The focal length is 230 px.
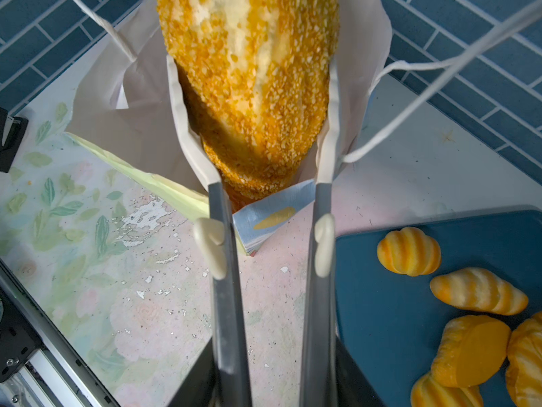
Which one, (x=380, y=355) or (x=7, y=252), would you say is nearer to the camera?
(x=380, y=355)

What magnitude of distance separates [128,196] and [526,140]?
2.271 feet

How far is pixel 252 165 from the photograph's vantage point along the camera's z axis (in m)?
0.13

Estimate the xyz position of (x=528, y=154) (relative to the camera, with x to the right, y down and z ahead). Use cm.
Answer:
(45.0, -8.0, 40.4)

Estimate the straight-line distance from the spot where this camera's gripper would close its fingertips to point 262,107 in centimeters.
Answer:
9.8

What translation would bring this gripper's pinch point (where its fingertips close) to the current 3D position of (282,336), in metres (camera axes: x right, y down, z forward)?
(0.019, 0.141, 0.260)

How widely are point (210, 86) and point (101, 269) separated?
406 millimetres

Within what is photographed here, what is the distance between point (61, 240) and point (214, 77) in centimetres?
45.8

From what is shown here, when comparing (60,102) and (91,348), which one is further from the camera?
(60,102)

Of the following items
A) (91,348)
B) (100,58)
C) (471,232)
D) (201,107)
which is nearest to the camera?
(201,107)

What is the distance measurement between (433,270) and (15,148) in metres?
0.75

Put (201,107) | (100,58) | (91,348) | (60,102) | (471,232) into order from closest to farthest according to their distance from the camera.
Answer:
1. (201,107)
2. (100,58)
3. (91,348)
4. (471,232)
5. (60,102)

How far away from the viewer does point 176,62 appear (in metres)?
0.11

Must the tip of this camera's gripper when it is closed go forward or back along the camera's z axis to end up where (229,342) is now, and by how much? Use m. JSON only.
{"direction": "back", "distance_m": 0.025}

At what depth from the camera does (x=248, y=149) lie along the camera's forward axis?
0.414 ft

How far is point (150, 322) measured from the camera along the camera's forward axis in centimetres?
36.0

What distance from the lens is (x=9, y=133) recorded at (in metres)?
0.43

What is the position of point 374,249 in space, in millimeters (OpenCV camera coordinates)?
(172, 71, 377)

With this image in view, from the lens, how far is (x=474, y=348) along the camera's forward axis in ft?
0.95

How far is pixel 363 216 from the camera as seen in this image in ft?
1.30

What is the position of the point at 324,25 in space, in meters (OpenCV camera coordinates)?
(0.024, -0.073, 0.105)

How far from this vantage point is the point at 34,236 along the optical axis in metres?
0.40

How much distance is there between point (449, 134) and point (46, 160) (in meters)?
0.75

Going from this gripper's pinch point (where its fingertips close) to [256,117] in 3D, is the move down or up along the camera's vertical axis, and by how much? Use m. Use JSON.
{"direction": "up", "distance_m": 0.093}

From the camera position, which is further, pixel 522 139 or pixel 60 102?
pixel 60 102

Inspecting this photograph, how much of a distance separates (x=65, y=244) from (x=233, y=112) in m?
0.45

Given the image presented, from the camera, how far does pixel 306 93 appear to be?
114mm
